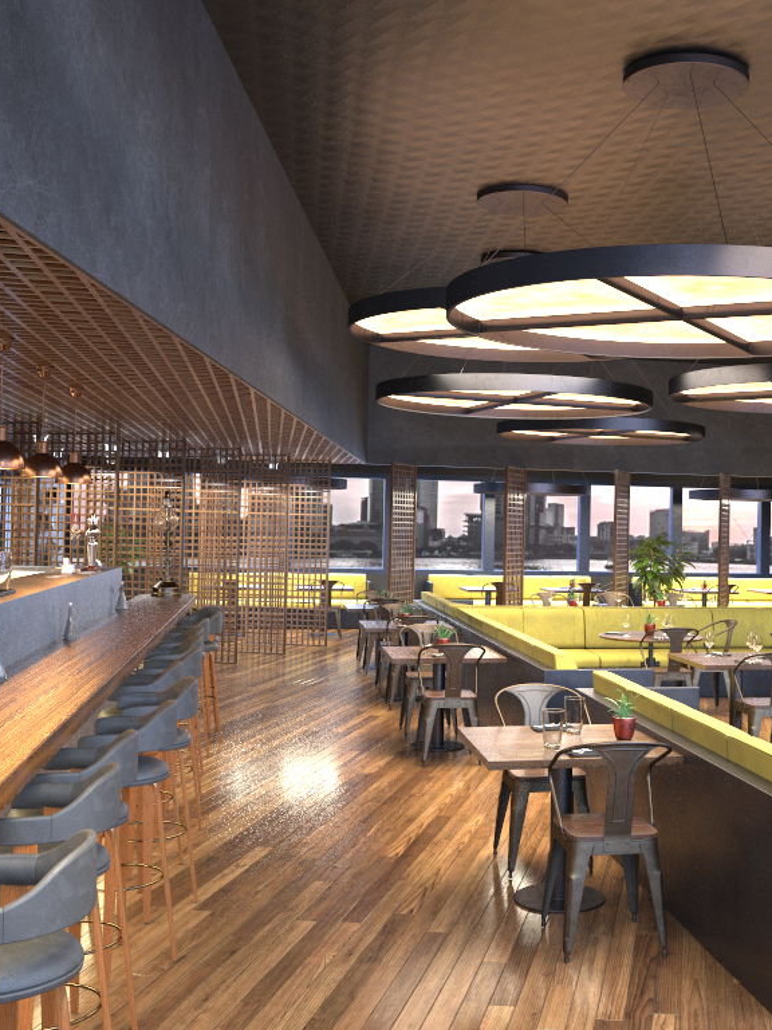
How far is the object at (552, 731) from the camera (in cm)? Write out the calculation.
Opposite edges: (553, 708), (550, 749)
Physical size ≈ 19.3 cm
Size in the image = √((553 − 550)² + (749 − 708)²) = 41 px
Focal length ≈ 1190 px
Depth = focal length × physical size / size in the image = 1190 × 19.3 / 41 = 560.2 cm
